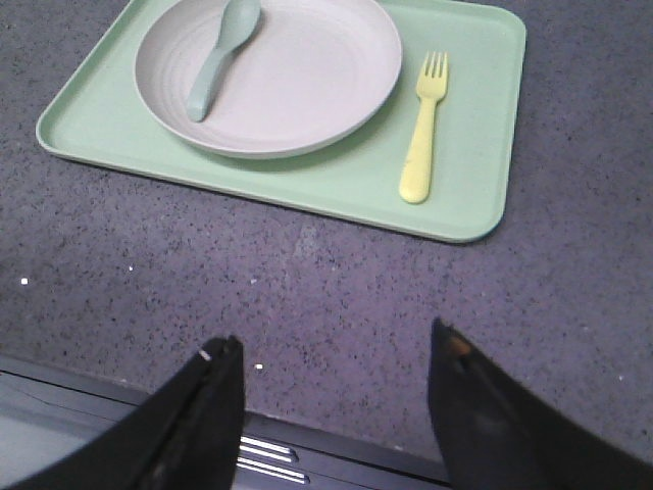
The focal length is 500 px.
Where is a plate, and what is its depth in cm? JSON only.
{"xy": [318, 68], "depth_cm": 45.2}
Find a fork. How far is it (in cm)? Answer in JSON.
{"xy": [432, 82], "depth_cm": 43.3}
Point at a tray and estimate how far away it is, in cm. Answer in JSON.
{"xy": [96, 123], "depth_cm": 42.3}
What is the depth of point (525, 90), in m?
0.43
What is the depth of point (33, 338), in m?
0.33
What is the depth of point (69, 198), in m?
0.39
